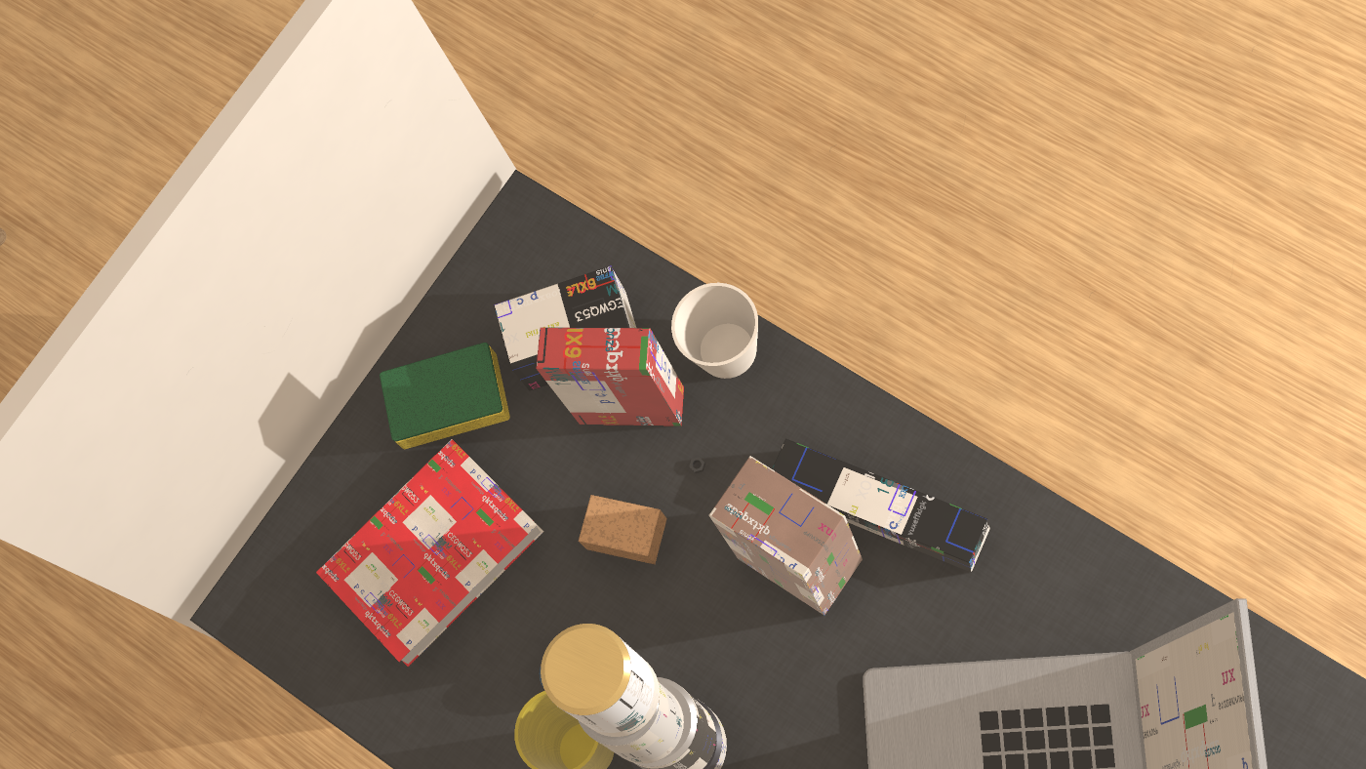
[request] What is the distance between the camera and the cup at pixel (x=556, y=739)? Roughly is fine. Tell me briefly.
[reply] It's roughly 1.8 m from the lens.
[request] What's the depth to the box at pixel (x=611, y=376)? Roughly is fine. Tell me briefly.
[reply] Around 1.8 m.
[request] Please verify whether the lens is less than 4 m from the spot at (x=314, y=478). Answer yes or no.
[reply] yes
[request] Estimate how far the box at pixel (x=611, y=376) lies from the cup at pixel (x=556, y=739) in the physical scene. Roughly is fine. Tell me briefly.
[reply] Somewhere around 0.3 m.
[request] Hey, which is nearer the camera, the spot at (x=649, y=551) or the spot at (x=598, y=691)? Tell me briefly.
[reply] The spot at (x=598, y=691) is nearer.
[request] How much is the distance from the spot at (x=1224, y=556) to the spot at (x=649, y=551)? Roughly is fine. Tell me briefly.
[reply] About 0.9 m, straight-line.
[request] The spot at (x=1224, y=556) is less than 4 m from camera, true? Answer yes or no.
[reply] yes
